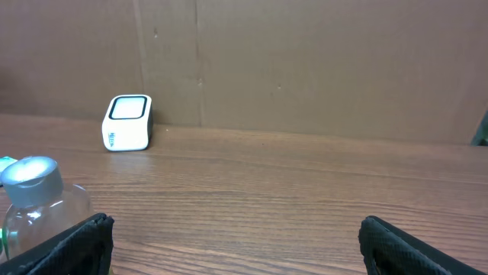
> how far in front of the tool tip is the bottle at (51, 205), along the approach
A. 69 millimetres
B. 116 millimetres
A. 69 millimetres
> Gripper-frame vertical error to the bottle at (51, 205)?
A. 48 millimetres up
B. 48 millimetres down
B. 48 millimetres down
